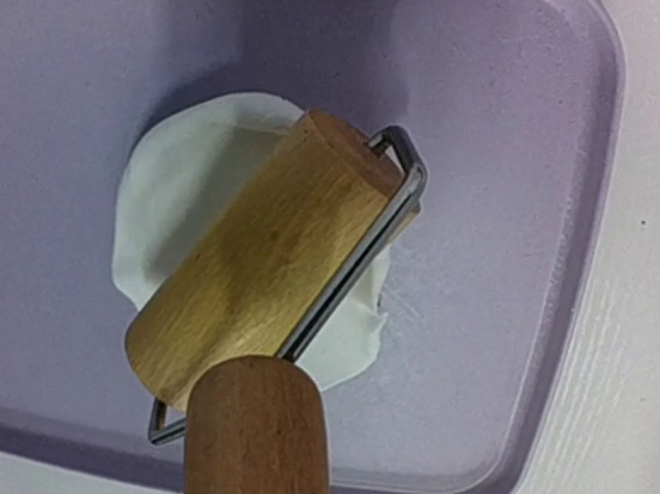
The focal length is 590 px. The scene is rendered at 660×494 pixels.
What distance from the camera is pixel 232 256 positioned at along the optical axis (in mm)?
145

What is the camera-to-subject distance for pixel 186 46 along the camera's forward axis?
0.184m

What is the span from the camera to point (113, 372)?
0.233m

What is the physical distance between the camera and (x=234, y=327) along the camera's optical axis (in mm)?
146

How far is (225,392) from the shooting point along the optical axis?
0.327ft

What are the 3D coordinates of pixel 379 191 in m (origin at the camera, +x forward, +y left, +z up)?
(0.136, -0.012, 0.013)

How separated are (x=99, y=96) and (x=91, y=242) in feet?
0.186

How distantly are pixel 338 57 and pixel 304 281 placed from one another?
0.081 metres

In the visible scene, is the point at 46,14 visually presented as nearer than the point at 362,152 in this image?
No

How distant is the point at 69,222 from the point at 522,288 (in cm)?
17.1

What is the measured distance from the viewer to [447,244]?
203 mm

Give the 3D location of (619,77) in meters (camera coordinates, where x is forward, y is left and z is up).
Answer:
(0.176, -0.098, 0.056)

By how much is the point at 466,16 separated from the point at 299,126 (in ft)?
0.244

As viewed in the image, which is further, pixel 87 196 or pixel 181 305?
pixel 87 196

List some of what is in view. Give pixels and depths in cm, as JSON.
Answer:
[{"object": "roller", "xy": [265, 256], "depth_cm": 14.1}]

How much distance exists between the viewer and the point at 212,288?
0.483ft

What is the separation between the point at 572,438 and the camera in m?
0.231

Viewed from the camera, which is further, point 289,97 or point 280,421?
point 289,97
